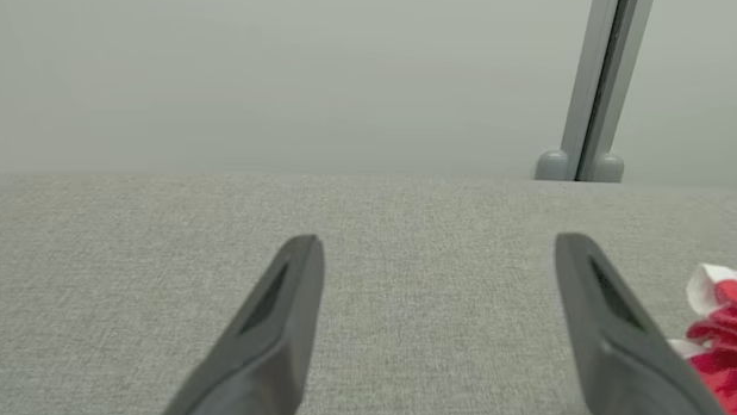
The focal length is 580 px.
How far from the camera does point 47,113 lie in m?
0.73

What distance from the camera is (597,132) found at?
0.72 metres

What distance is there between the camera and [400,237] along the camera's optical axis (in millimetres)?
329

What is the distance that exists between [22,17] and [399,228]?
0.55 metres

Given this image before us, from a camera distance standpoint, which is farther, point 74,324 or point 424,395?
point 74,324

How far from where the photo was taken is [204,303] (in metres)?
0.28

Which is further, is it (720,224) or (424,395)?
(720,224)

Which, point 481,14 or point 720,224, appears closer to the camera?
point 720,224

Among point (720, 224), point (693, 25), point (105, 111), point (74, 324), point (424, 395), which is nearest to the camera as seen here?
point (424, 395)

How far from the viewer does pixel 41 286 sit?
29.5cm

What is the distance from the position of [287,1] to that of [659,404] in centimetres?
64.3

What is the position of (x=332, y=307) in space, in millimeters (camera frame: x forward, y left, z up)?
(274, 16, -46)

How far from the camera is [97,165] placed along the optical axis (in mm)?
765

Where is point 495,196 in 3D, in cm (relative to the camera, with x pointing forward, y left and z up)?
(38.0, -8.4, 0.8)

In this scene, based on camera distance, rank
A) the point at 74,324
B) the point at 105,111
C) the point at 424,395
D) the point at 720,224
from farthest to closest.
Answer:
the point at 105,111 → the point at 720,224 → the point at 74,324 → the point at 424,395

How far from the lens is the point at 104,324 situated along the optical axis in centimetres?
26.8

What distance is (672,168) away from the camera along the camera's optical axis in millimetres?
733

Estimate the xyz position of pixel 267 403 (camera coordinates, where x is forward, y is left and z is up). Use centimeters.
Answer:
(8.1, 1.3, -2.6)

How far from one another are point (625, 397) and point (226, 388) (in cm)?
5.1

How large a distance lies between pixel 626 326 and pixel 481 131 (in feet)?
2.16

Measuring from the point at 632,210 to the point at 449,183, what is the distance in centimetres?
12.3

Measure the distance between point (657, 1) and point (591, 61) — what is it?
0.319 feet

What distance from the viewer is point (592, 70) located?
0.68 m
